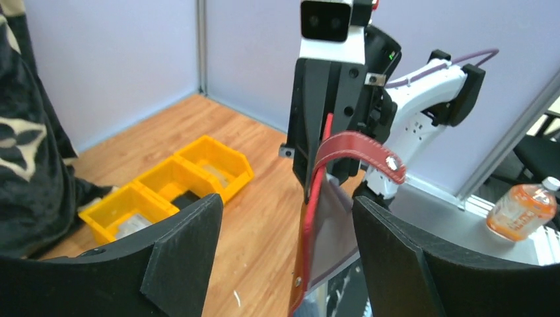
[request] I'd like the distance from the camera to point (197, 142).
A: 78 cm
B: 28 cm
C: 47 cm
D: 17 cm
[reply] A: 78 cm
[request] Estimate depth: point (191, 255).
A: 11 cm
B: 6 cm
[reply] A: 11 cm
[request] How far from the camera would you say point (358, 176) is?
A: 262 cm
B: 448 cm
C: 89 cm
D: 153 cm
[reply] C: 89 cm
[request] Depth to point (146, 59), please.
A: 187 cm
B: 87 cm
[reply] B: 87 cm
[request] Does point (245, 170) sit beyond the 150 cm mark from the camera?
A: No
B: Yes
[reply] A: No
